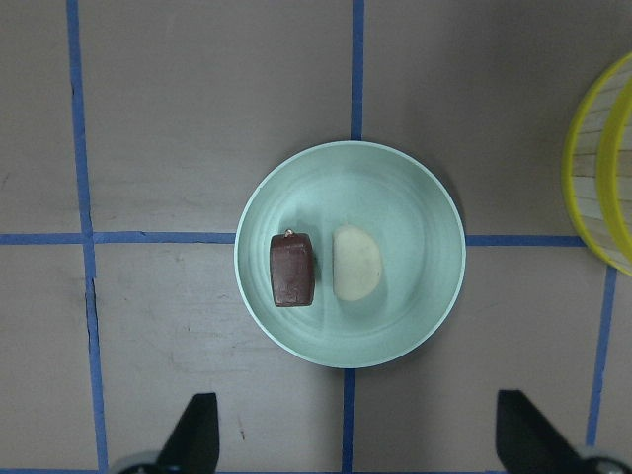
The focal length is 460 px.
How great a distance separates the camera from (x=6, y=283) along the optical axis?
41.9 centimetres

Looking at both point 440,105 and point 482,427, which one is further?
point 482,427

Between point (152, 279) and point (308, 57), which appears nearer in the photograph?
point (308, 57)

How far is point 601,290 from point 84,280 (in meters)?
0.478

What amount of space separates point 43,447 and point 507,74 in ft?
1.824

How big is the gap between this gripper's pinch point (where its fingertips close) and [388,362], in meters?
0.285

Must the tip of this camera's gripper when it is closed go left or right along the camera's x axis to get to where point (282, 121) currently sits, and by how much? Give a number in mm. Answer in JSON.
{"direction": "left", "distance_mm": 44}

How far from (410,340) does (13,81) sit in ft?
1.354

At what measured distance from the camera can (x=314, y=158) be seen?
386mm

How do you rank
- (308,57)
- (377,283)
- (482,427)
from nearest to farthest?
(308,57), (377,283), (482,427)

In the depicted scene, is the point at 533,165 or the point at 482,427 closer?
the point at 533,165

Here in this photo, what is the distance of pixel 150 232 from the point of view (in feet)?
1.351

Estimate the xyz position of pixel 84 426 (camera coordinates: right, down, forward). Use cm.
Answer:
(-22.9, 18.4, 44.2)

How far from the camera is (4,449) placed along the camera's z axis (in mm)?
445

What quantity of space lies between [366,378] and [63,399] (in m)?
0.292

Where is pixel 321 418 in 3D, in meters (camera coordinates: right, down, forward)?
(0.001, 0.176, 0.442)

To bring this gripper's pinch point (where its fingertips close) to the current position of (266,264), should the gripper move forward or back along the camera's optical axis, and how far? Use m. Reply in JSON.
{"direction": "forward", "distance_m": 0.252}

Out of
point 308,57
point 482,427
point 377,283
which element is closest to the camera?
point 308,57

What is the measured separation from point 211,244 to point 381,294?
0.530 ft

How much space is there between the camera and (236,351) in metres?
0.430

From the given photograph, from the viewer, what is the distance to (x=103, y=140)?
39.9 cm

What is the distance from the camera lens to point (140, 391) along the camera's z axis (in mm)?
436

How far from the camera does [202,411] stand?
0.433ft

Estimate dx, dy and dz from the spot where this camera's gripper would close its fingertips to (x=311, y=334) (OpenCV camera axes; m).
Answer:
(-0.020, 0.031, 0.258)

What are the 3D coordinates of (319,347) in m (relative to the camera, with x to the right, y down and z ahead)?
(-0.001, 0.101, 0.414)

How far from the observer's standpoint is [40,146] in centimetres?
39.9

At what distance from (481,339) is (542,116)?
20.9 centimetres
